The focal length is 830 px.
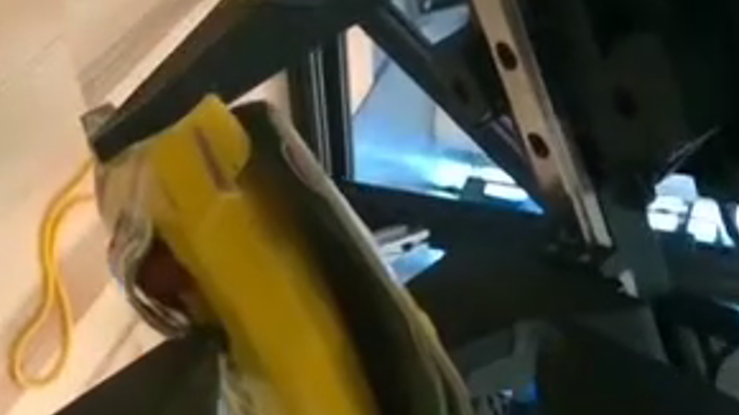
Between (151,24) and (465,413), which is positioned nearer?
(465,413)

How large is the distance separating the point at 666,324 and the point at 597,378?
0.324 feet

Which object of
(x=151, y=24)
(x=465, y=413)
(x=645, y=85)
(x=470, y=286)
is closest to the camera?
(x=465, y=413)

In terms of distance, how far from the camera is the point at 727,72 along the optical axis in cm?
14.9

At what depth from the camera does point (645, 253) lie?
0.18 metres

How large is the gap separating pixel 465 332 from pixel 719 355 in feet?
0.17

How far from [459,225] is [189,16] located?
283 millimetres

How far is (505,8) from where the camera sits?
15.8 centimetres

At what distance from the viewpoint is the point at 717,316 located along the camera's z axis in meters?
0.17

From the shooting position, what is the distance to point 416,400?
103 millimetres

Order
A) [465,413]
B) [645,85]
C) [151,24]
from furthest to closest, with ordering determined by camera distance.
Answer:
[151,24] > [645,85] > [465,413]

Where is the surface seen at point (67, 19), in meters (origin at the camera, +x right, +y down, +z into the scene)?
(-0.131, -0.082, 0.350)

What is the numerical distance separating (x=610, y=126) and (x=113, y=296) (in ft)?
1.07

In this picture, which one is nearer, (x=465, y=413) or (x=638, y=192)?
(x=465, y=413)

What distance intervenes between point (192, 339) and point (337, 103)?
0.57 metres

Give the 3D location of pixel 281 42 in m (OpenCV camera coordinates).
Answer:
(-0.014, -0.027, 0.133)

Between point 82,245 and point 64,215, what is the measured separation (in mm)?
23

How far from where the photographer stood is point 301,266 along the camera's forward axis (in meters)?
0.10

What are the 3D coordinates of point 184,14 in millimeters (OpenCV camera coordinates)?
(-101, -105, 445)

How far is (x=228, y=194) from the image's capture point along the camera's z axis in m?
0.09

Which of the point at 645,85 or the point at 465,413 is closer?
the point at 465,413

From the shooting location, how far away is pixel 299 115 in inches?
24.73

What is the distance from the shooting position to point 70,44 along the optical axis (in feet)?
1.16
